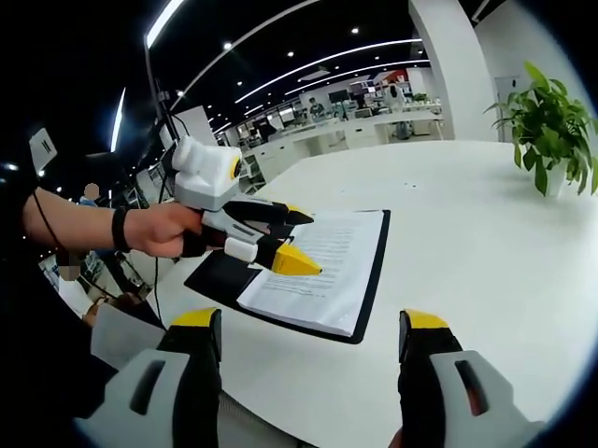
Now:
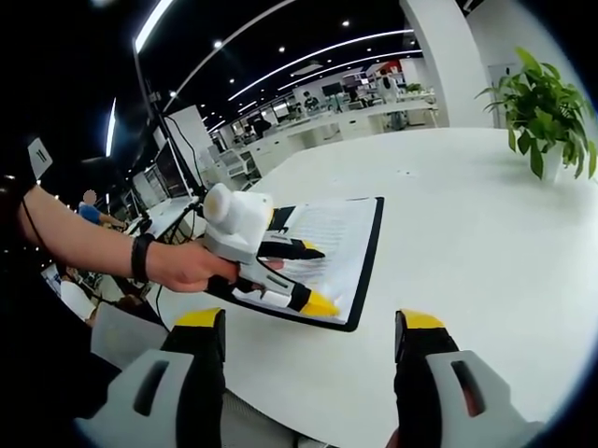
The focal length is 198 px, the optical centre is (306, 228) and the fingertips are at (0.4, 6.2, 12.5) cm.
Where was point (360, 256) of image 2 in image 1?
[366, 268]
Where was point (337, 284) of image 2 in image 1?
[343, 295]
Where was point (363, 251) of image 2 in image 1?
[370, 263]
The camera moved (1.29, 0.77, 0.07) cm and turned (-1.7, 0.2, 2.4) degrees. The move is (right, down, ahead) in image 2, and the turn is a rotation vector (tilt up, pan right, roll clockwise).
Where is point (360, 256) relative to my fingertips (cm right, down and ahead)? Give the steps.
Match in image 1: (366, 268)
Lens distortion: small
Without the rotation = (366, 268) rotated by (1.7, -0.2, -2.4) degrees = (366, 259)
Parallax in x = 366 - 360 = 6 px, too small to triangulate
Depth by eye ≈ 31.0 cm
Right of the camera ≈ 8.6 cm
Down from the camera ≈ 4.5 cm
From the fingertips = (right, down, depth) - fingertips = (8.6, 4.5, 31.0) - (0.4, 6.2, 12.5) = (8.2, -1.7, 18.5) cm
Between the fingers? no
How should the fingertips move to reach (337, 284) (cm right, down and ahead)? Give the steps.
Match in image 1: (343, 295)
Lens distortion: small
Without the rotation = (343, 295) rotated by (1.7, -0.2, -2.4) degrees = (345, 287)
Parallax in x = 345 - 337 = 8 px, too small to triangulate
Depth by eye ≈ 27.7 cm
Right of the camera ≈ 4.4 cm
Down from the camera ≈ 8.1 cm
From the fingertips = (right, down, depth) - fingertips = (4.4, 8.1, 27.7) - (0.4, 6.2, 12.5) = (4.0, 1.9, 15.2) cm
Between the fingers? no
